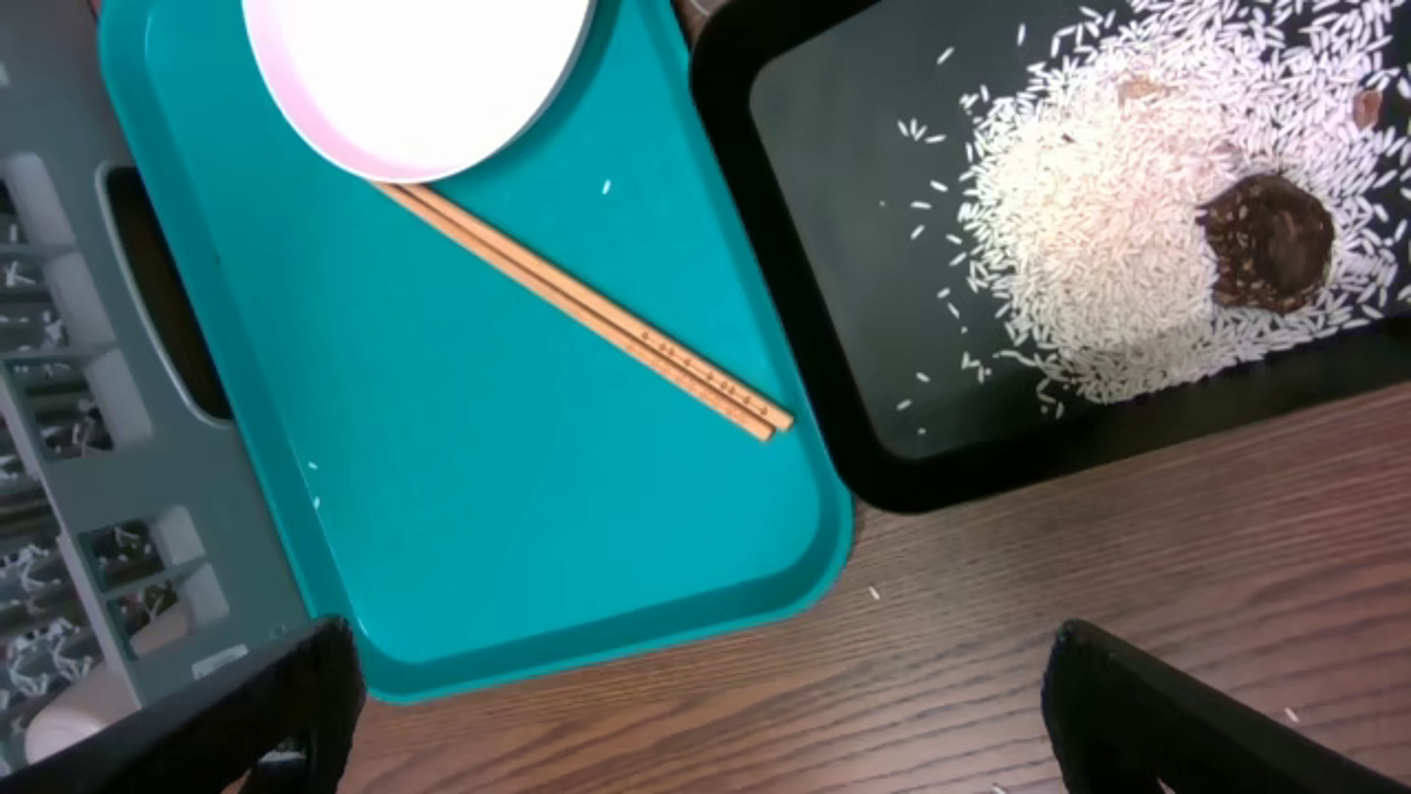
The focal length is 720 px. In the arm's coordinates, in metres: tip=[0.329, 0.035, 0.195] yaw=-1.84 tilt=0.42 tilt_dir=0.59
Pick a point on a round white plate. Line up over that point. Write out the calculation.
Round white plate: at (413, 80)
Where the gripper would land: (864, 407)
Offset right in the image ≈ -0.209 m
Offset up in the image ≈ 0.140 m
Image right, in the arm's axes = (cos(yaw), sin(yaw)) = (cos(-1.84), sin(-1.84)) = (-0.266, -0.964)
Image up, in the arm's axes = (-sin(yaw), cos(yaw)) = (0.964, -0.266)
Move = offset right × image right + offset up × image up = -0.209 × (-0.266, -0.964) + 0.140 × (0.964, -0.266) = (0.191, 0.164) m
Goal = tip + move = (0.329, 0.035) + (0.191, 0.164) = (0.520, 0.199) m
Distance to move = √(0.191² + 0.164²) = 0.252 m
Lined up before the move (within 0.02 m)? 0.252 ≥ 0.02, so no
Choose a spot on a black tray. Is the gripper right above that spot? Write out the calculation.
Black tray: at (854, 276)
Where the gripper would land: (864, 407)
Offset right in the image ≈ -0.006 m
Offset up in the image ≈ 0.051 m
Image right, in the arm's axes = (cos(yaw), sin(yaw)) = (cos(-1.84), sin(-1.84)) = (-0.266, -0.964)
Image up, in the arm's axes = (-sin(yaw), cos(yaw)) = (0.964, -0.266)
Move = offset right × image right + offset up × image up = -0.006 × (-0.266, -0.964) + 0.051 × (0.964, -0.266) = (0.051, -0.008) m
Goal = tip + move = (0.329, 0.035) + (0.051, -0.008) = (0.380, 0.027) m
Distance to move = √(0.051² + (-0.008)²) = 0.052 m
Lined up (within 0.02 m)? 0.052 ≥ 0.02, so no
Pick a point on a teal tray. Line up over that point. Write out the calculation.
Teal tray: at (541, 521)
Where the gripper would land: (864, 407)
Offset right in the image ≈ -0.150 m
Offset up in the image ≈ -0.065 m
Image right, in the arm's axes = (cos(yaw), sin(yaw)) = (cos(-1.84), sin(-1.84)) = (-0.266, -0.964)
Image up, in the arm's axes = (-sin(yaw), cos(yaw)) = (0.964, -0.266)
Move = offset right × image right + offset up × image up = -0.150 × (-0.266, -0.964) + (-0.065) × (0.964, -0.266) = (-0.023, 0.162) m
Goal = tip + move = (0.329, 0.035) + (-0.023, 0.162) = (0.306, 0.197) m
Distance to move = √((-0.023)² + 0.162²) = 0.164 m
Lined up before the move (within 0.02 m)? 0.164 ≥ 0.02, so no
